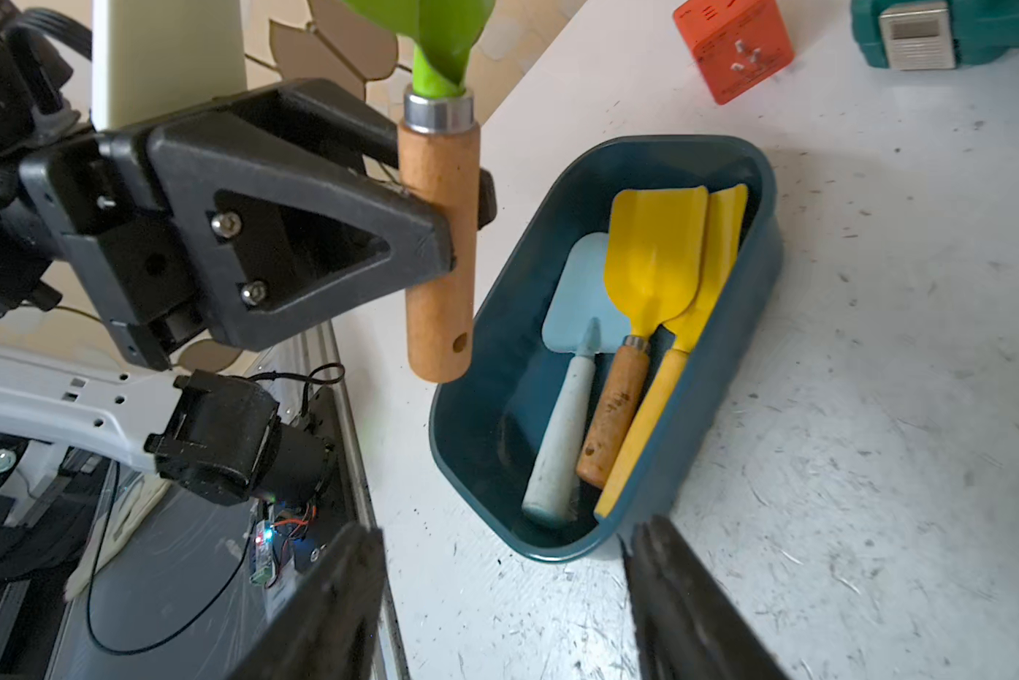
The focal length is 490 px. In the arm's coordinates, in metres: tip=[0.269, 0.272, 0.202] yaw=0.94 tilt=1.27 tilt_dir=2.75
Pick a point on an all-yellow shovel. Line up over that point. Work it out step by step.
All-yellow shovel: pixel (720, 238)
Where the gripper would land: (777, 658)
Error right in the image ≈ 0.041 m (as if seen from straight overhead; perspective puts the point's pixel left of the landing spot)
Error up in the image ≈ 0.187 m
Image right, in the arm's axes = (cos(yaw), sin(yaw)) = (cos(0.94), sin(0.94)) = (0.590, 0.808)
Image up, in the arm's axes = (-sin(yaw), cos(yaw)) = (-0.808, 0.590)
Move = error right × image right + error up × image up = 0.041 × (0.590, 0.808) + 0.187 × (-0.808, 0.590) = (-0.127, 0.143) m
Goal = tip + move = (0.269, 0.272) + (-0.127, 0.143) = (0.142, 0.415) m
Distance to move = √((-0.127)² + 0.143²) = 0.191 m
Lined up before moving (within 0.02 m)? 0.191 ≥ 0.02, so no
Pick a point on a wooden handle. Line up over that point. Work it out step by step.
Wooden handle: pixel (614, 414)
Where the gripper would land: (777, 658)
Error right in the image ≈ -0.045 m
Error up in the image ≈ 0.109 m
Image right, in the arm's axes = (cos(yaw), sin(yaw)) = (cos(0.94), sin(0.94)) = (0.590, 0.808)
Image up, in the arm's axes = (-sin(yaw), cos(yaw)) = (-0.808, 0.590)
Move = error right × image right + error up × image up = -0.045 × (0.590, 0.808) + 0.109 × (-0.808, 0.590) = (-0.115, 0.028) m
Goal = tip + move = (0.269, 0.272) + (-0.115, 0.028) = (0.154, 0.300) m
Distance to move = √((-0.115)² + 0.028²) = 0.118 m
Lined up before moving (within 0.02 m)? 0.118 ≥ 0.02, so no
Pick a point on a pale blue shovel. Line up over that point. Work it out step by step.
Pale blue shovel: pixel (580, 299)
Where the gripper would land: (777, 658)
Error right in the image ≈ -0.058 m
Error up in the image ≈ 0.197 m
Image right, in the arm's axes = (cos(yaw), sin(yaw)) = (cos(0.94), sin(0.94)) = (0.590, 0.808)
Image up, in the arm's axes = (-sin(yaw), cos(yaw)) = (-0.808, 0.590)
Move = error right × image right + error up × image up = -0.058 × (0.590, 0.808) + 0.197 × (-0.808, 0.590) = (-0.193, 0.069) m
Goal = tip + move = (0.269, 0.272) + (-0.193, 0.069) = (0.076, 0.341) m
Distance to move = √((-0.193)² + 0.069²) = 0.205 m
Lined up before moving (within 0.02 m)? 0.205 ≥ 0.02, so no
